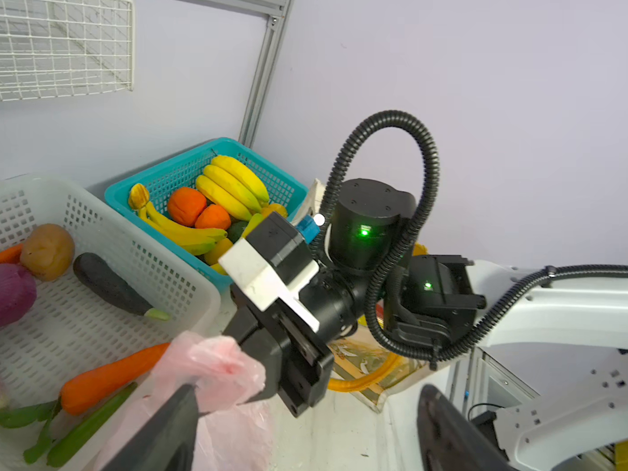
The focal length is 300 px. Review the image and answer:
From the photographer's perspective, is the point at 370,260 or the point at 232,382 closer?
the point at 232,382

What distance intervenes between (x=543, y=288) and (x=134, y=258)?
1.690ft

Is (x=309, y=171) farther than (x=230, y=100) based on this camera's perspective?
Yes

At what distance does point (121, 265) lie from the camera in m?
0.475

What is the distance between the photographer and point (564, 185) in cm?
54.1

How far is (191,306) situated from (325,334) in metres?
0.281

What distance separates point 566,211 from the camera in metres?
0.555

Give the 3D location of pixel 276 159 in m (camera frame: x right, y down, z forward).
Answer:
(-0.106, -0.196, 0.830)

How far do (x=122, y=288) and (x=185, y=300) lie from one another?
0.316 ft

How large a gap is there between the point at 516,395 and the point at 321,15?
0.892 m

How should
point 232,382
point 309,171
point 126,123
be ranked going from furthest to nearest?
point 309,171 → point 126,123 → point 232,382

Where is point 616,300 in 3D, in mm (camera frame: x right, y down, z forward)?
(235, 47, 239)

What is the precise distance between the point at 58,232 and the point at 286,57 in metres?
0.560

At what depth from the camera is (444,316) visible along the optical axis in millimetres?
263

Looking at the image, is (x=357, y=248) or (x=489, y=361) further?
(x=489, y=361)

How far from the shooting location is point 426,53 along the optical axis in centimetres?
56.5

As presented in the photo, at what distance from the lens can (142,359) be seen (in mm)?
409

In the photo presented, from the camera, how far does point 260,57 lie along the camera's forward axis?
0.707 metres

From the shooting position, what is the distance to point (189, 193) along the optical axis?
60.4 centimetres

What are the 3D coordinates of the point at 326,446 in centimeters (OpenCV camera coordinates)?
(1.8, 29.9, 46.3)

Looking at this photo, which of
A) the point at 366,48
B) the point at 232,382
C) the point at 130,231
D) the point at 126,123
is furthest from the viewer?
the point at 366,48

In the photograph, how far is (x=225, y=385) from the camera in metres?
0.119

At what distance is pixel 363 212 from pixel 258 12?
597 millimetres
